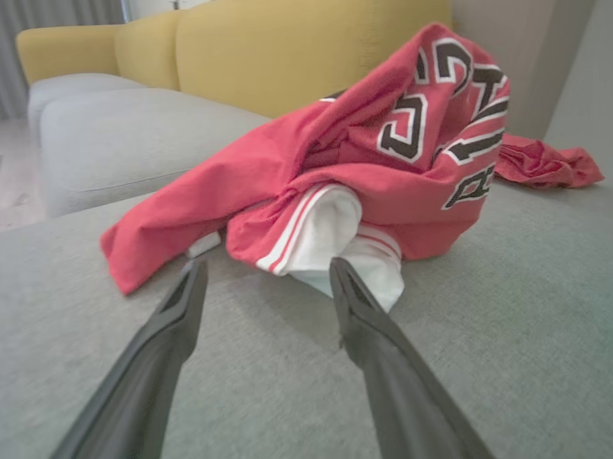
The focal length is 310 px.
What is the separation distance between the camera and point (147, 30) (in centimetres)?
154.0

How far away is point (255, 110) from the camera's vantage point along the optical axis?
0.98 metres

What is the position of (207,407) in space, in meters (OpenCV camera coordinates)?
(-0.045, 0.082, 0.134)

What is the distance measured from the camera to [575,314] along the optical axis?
220 millimetres

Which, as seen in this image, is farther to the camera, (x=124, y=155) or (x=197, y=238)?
(x=124, y=155)

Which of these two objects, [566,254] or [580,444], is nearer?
[580,444]

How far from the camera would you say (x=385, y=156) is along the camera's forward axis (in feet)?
0.55

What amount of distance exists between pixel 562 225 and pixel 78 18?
3.74 metres

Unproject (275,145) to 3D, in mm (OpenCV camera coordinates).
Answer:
(-20, -54, 201)

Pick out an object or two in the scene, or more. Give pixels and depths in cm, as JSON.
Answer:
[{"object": "garment", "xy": [368, 159], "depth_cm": 17.7}]

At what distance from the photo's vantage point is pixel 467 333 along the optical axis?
7.52 inches

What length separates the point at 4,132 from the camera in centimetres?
205.0

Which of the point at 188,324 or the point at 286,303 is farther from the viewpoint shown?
the point at 286,303

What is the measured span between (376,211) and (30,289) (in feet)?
0.76

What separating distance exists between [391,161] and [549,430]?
150 mm

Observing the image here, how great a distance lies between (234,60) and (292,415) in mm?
1106

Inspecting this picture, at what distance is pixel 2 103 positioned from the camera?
7.888 ft

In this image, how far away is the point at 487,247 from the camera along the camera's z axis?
0.886 ft
